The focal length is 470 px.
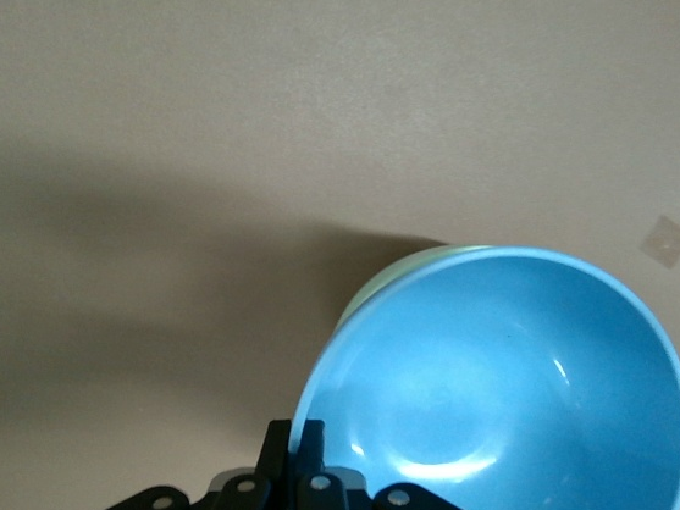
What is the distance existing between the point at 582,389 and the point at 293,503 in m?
0.122

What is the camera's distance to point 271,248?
24.6cm

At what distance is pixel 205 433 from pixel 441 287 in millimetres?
170

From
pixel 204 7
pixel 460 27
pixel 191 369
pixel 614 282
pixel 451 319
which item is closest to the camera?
pixel 614 282

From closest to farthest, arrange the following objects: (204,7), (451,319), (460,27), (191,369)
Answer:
1. (451,319)
2. (204,7)
3. (460,27)
4. (191,369)

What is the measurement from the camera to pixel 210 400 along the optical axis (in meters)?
0.262

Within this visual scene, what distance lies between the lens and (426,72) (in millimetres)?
236

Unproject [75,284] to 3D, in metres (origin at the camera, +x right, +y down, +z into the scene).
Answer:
(-0.133, 0.015, 0.232)

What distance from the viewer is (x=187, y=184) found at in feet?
0.753

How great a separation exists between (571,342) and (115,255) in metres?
0.209

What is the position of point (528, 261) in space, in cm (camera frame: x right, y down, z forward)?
(6.7, 0.2, 17.1)

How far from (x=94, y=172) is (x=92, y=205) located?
0.052ft

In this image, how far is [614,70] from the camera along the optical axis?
9.96 inches

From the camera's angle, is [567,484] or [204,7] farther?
[204,7]

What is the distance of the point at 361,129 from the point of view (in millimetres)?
237

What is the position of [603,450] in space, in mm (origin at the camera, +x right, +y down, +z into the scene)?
(101, 75, 181)

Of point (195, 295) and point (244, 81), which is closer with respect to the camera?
point (244, 81)

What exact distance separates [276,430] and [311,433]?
12 millimetres

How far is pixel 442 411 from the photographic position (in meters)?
0.196

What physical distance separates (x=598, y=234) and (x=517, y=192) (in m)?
0.060

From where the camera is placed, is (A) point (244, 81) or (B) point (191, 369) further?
(B) point (191, 369)

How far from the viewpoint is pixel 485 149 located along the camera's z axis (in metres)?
0.251

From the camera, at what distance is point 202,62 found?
0.217 m
